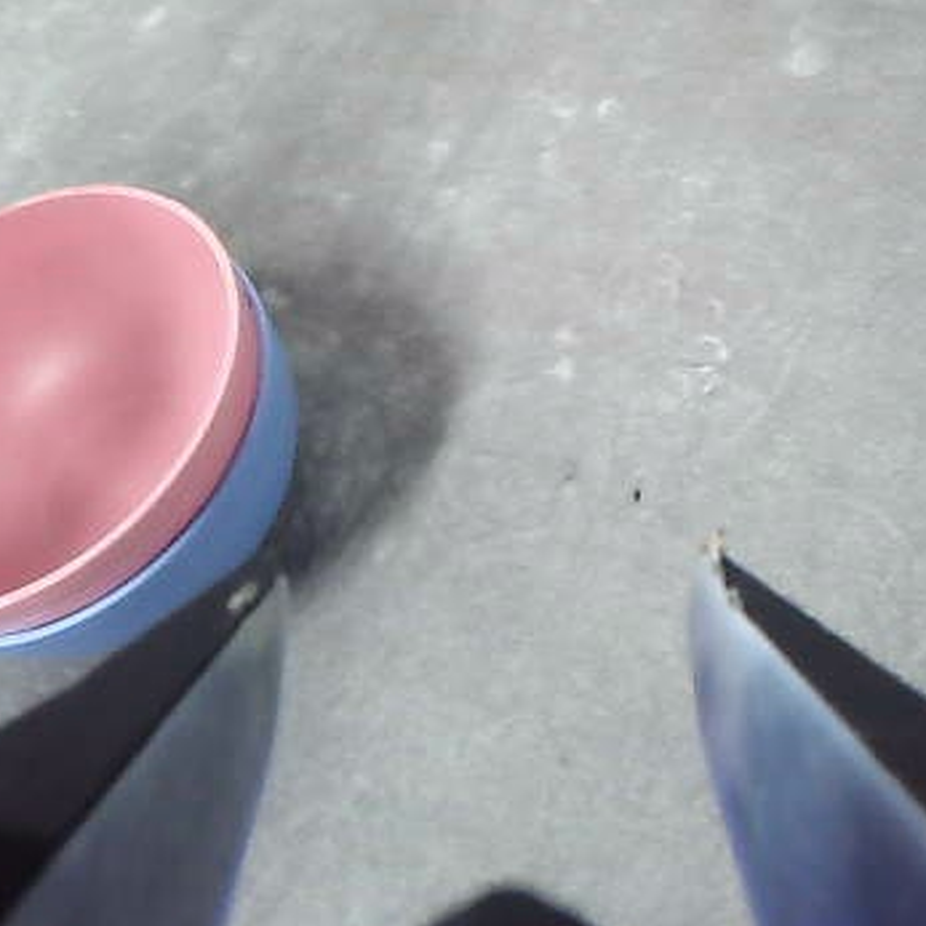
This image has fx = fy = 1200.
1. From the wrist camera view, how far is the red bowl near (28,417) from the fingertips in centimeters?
33.6
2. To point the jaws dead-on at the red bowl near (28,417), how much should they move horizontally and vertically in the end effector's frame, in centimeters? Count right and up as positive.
[-16.3, -10.5]
